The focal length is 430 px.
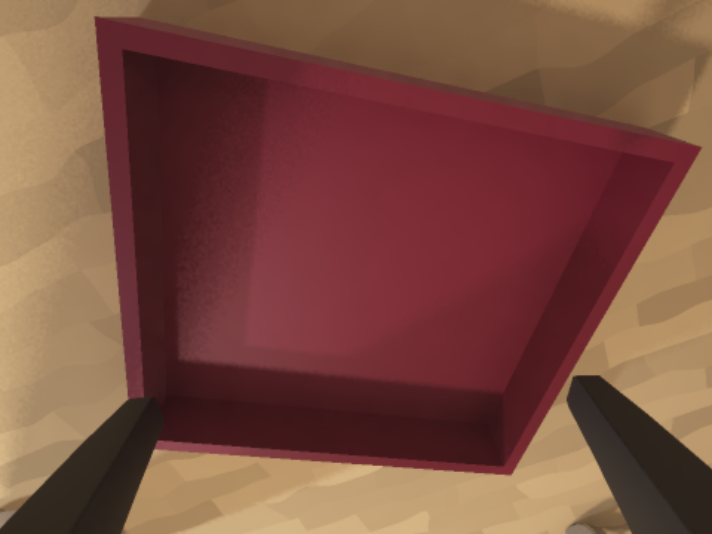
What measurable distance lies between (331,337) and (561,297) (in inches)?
3.97

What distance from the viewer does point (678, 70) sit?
0.147 m

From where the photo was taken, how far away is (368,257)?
0.174 meters

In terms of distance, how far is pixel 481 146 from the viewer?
6.06 inches

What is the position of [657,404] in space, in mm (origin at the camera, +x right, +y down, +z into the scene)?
(165, 75, 232)

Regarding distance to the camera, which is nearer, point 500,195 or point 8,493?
point 500,195

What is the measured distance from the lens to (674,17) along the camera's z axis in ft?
0.455

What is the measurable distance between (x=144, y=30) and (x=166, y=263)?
0.287 ft

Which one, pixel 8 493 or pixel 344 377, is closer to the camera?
pixel 344 377

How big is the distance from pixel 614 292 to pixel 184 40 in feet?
0.533

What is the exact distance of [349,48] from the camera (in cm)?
13.9

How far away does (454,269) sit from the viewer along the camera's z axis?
0.179 metres

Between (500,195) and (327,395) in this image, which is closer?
(500,195)

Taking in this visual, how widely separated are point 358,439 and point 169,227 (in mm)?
127

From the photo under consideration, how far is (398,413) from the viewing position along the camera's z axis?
221mm

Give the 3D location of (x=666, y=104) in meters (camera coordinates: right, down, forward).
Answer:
(0.112, -0.058, 0.153)

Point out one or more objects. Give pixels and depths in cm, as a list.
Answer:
- tray (358, 249): 17.3 cm

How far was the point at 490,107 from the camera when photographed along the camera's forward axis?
12.3 centimetres
